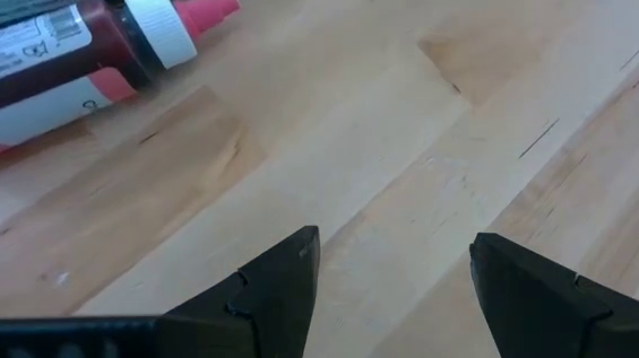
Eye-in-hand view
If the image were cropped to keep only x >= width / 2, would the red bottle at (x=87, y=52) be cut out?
yes
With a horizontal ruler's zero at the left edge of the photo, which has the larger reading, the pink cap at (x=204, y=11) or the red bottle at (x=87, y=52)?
the pink cap
